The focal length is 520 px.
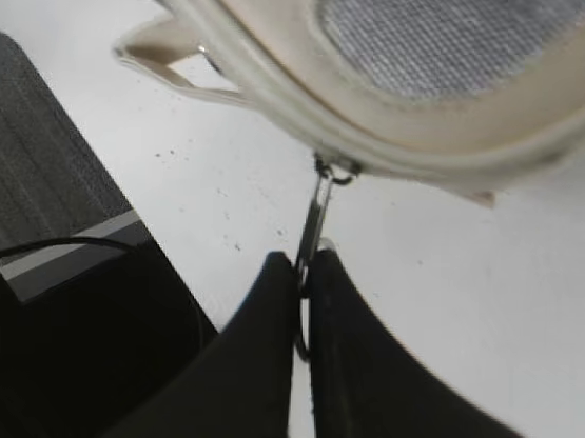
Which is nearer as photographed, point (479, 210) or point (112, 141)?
point (479, 210)

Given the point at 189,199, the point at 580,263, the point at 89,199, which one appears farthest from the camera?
the point at 89,199

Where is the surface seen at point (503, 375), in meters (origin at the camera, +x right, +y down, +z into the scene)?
(0.090, 0.067, 0.224)

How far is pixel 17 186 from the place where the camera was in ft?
4.148

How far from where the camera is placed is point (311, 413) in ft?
0.851

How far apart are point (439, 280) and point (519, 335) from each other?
0.039 meters

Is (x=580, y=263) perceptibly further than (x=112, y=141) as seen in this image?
No

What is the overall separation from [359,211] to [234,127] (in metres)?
0.079

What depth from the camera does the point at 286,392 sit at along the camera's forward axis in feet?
0.234

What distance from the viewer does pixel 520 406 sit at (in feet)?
0.729

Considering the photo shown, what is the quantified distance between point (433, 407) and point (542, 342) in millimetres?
178

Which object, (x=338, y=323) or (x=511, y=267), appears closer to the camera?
(x=338, y=323)

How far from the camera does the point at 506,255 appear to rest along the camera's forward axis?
222mm

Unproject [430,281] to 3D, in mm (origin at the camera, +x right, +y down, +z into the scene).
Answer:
(62, 28, 234)

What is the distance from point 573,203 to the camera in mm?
213

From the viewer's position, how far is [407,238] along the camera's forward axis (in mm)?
237

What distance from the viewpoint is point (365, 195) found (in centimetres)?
24.3

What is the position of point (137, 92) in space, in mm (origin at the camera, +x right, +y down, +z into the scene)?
(-87, -71, 289)

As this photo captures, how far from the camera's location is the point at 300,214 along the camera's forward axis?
0.836 ft

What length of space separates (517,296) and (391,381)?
17.1cm

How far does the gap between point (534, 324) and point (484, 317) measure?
2.0 cm

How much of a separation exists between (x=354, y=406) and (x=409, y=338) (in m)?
0.180

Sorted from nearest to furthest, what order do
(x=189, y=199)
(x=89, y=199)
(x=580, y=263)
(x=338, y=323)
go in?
(x=338, y=323) < (x=580, y=263) < (x=189, y=199) < (x=89, y=199)
